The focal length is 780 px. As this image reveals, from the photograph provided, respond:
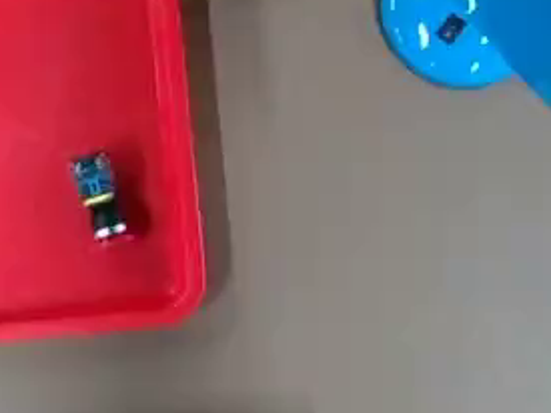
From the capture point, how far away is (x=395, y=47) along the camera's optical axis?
0.661 metres

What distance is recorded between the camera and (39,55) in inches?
25.16

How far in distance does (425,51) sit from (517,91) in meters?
0.085

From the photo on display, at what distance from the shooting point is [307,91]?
658 millimetres

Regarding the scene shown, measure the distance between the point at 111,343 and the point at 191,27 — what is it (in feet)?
0.892

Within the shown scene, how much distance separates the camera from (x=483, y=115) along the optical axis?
2.191ft

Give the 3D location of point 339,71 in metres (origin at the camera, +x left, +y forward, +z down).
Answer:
(-0.051, 0.661, -0.111)

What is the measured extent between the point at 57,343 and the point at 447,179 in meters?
0.351

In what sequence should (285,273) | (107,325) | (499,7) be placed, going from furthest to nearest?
(285,273) → (107,325) → (499,7)

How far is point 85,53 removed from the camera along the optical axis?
642mm

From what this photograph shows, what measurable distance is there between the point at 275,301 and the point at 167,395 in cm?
11.9

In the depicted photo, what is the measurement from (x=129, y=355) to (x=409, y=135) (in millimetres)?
295

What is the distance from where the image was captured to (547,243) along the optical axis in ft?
2.180

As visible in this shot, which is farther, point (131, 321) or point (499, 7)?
point (131, 321)

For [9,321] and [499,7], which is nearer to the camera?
[499,7]

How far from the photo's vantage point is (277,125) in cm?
65.4

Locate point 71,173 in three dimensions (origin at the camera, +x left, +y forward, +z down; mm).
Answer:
(170, 635, -27)

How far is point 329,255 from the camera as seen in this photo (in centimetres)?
65.0

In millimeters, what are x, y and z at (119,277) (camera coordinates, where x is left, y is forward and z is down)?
(130, 631, 59)

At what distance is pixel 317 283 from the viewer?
2.123 feet

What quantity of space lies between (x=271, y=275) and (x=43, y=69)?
25.6 centimetres

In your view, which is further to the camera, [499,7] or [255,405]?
[255,405]

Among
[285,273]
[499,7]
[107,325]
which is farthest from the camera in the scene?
[285,273]
